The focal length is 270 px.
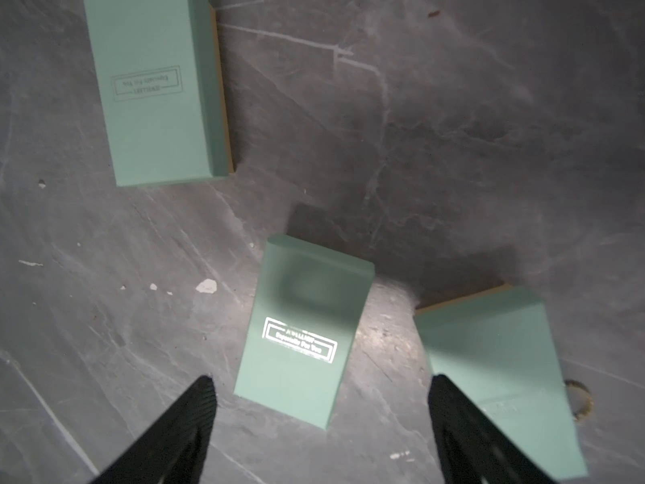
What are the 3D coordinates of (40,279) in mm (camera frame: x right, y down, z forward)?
(-188, 23, 175)

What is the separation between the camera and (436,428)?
92 millimetres

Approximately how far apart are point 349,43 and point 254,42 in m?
0.047

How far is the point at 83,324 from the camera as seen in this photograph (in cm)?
17.7

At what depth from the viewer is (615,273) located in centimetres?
13.4

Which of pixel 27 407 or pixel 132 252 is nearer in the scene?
pixel 132 252

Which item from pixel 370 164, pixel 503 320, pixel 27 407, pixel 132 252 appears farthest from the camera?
pixel 27 407

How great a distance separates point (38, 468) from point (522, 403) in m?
0.331

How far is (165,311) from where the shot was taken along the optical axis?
0.168m

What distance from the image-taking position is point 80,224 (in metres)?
0.164

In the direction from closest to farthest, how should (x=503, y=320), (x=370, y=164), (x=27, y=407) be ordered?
1. (x=503, y=320)
2. (x=370, y=164)
3. (x=27, y=407)

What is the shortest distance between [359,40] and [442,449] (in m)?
0.157

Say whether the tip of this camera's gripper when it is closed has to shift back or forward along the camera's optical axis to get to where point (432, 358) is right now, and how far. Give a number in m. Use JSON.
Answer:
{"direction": "forward", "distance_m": 0.027}

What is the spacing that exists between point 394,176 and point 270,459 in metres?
0.181

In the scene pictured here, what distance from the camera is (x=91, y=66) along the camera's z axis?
14.5 centimetres

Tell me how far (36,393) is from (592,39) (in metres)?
0.380

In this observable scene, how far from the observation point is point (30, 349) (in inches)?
7.35

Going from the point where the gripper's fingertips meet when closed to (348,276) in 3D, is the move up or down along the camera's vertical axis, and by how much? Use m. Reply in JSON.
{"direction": "up", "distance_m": 0.034}

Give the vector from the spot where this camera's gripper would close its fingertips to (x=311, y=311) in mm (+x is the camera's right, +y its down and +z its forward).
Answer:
(-3, -19, 30)

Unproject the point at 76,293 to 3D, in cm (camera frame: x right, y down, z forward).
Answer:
(-16.2, 3.1, 17.4)

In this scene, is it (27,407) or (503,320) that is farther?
(27,407)

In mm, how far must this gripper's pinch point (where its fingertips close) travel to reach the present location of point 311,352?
33

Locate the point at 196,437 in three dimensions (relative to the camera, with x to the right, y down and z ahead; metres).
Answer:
(-0.039, 0.056, 0.084)

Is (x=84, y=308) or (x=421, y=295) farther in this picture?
(x=84, y=308)

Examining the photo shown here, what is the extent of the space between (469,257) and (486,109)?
66mm

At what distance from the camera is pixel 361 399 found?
162 millimetres

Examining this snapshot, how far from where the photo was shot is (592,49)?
4.67 inches
